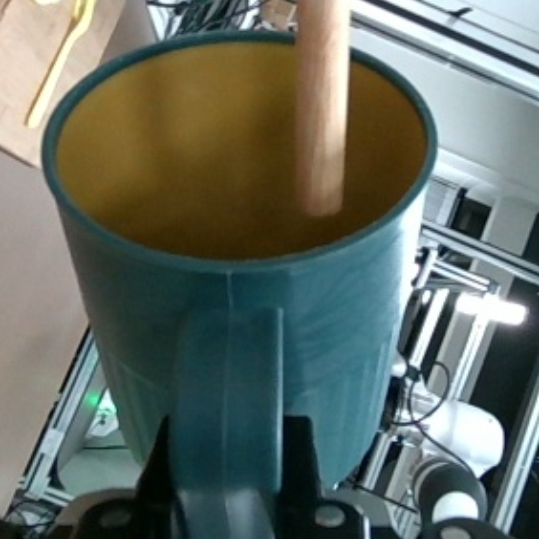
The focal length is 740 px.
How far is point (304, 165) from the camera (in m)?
0.164
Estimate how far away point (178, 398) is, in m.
0.119
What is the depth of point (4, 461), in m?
1.510
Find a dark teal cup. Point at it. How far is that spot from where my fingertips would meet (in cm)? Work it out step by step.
Where the fingertips would meet: pixel (236, 456), depth ~ 16.4 cm
Dark teal cup: pixel (241, 310), depth ~ 12.8 cm
Ahead = object depth - fingertip depth = 12.8 - 16.4 = -3.6 cm
Right of the fingertips ~ 0.3 cm
Down from the fingertips ~ -3.9 cm
Distance = sqrt(ahead**2 + right**2 + down**2) = sqrt((-3.6)**2 + 0.3**2 + (-3.9)**2) = 5.3 cm
